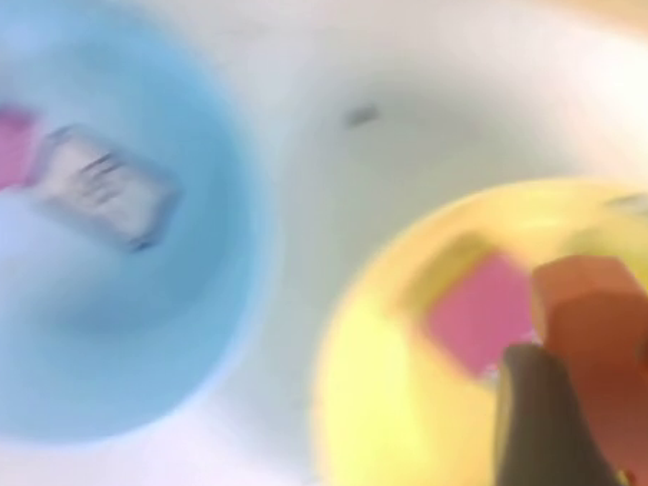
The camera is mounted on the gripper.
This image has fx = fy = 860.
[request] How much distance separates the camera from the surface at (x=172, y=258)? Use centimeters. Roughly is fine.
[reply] About 26 cm
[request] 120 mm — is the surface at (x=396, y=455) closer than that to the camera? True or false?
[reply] False
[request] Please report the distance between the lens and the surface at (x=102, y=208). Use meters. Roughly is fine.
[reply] About 0.26 m
